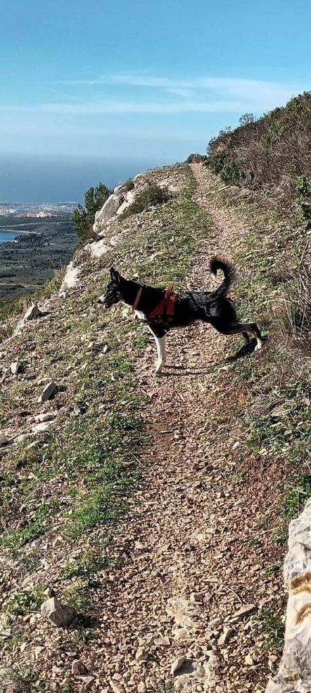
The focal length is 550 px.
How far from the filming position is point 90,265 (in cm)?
1714

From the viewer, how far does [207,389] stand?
8172 mm

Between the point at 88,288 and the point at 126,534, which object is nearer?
the point at 126,534

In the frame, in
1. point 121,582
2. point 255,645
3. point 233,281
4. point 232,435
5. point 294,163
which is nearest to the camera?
point 255,645

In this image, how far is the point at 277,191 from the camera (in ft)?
54.1

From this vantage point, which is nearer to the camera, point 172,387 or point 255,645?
point 255,645

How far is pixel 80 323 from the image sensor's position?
1268cm

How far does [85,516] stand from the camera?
591cm

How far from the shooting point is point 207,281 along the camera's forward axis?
12508mm

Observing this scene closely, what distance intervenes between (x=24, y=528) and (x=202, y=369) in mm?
3802

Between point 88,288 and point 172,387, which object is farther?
point 88,288

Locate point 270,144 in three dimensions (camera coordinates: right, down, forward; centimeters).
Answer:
(393, -692, 1880)

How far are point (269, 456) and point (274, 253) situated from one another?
7147 millimetres

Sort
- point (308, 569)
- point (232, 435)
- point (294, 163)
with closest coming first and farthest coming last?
point (308, 569)
point (232, 435)
point (294, 163)

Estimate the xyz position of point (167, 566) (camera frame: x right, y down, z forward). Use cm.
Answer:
(11, 205, 512)

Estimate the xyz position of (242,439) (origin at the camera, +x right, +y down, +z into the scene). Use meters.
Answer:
(1.03, 1.10, 6.51)

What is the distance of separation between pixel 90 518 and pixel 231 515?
1.49 m

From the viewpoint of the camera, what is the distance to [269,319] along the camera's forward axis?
8.77 meters

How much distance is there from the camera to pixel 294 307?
729 cm

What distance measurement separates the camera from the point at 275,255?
11.9 m

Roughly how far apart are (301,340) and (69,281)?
1121cm

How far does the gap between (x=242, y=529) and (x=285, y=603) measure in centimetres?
108

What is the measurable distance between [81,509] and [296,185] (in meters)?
10.00
